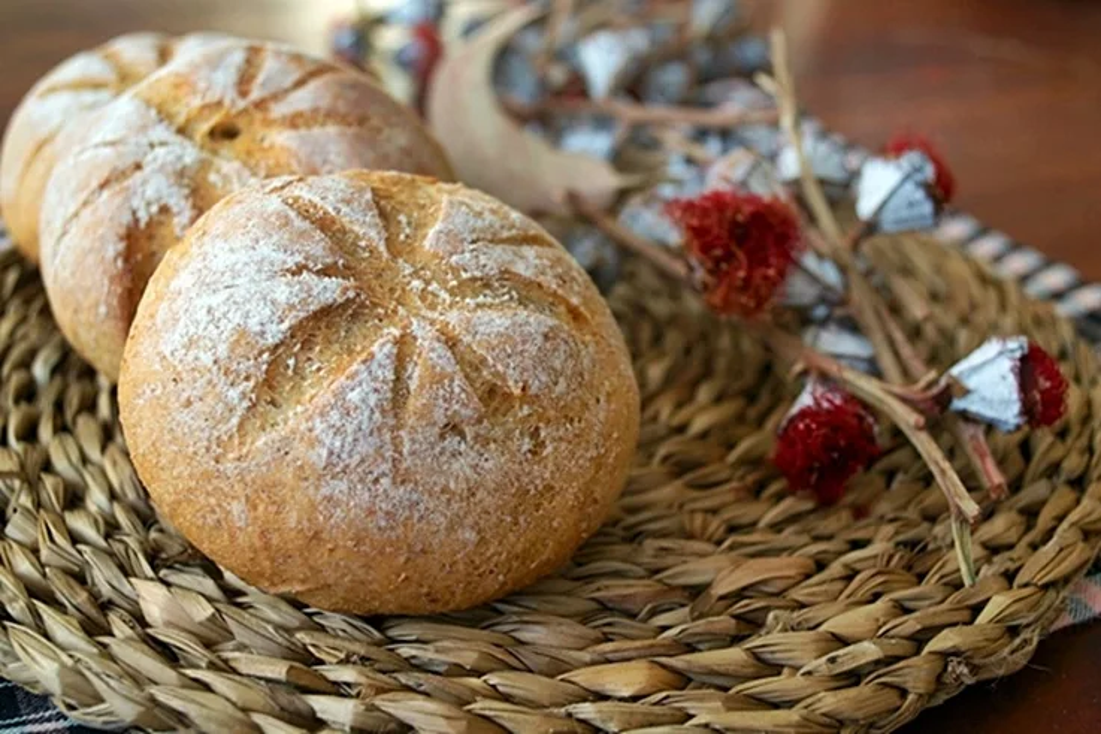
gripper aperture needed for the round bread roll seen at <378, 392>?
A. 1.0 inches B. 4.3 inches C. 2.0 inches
B. 4.3 inches
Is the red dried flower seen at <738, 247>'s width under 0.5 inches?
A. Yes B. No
B. No
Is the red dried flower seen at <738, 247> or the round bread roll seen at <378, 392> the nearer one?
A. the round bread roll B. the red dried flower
A. the round bread roll
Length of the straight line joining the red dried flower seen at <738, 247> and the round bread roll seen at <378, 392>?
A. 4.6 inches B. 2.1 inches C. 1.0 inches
A. 4.6 inches
